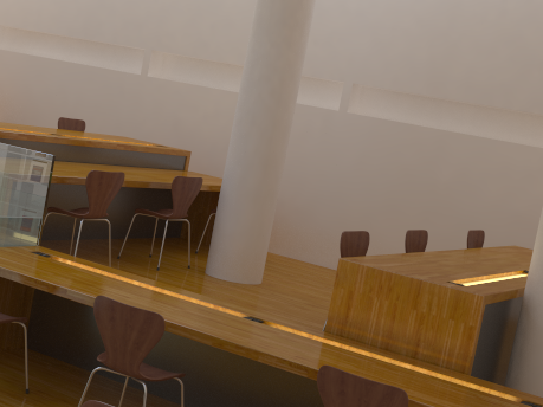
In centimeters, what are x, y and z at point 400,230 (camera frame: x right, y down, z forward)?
(110, 23, 901)

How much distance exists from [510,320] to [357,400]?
1644mm

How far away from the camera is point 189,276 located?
751 centimetres

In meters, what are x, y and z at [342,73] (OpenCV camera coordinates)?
(0.63, -1.14, 9.29)

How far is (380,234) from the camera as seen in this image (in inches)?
358

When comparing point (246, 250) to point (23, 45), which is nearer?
point (246, 250)

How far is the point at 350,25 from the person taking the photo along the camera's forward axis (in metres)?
9.26

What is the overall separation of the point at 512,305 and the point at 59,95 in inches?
260

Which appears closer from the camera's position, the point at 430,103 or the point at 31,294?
the point at 31,294

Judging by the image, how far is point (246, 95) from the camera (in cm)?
757

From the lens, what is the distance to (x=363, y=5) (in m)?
9.20

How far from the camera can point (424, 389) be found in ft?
14.6

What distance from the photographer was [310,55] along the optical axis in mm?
9447

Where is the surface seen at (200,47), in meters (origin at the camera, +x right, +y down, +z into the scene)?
(-0.68, -1.49, 10.01)

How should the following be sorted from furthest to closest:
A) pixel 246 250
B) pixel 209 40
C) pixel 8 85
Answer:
pixel 8 85 > pixel 209 40 > pixel 246 250

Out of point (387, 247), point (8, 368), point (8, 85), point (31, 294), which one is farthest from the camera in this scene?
point (8, 85)

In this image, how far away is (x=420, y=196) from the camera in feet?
29.3

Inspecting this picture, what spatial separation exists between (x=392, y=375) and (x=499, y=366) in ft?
3.55

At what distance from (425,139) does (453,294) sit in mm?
4076

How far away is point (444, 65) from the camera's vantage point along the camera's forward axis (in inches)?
348

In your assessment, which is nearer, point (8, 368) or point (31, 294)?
point (8, 368)

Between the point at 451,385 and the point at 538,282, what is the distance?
905 mm

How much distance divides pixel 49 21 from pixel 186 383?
6293mm
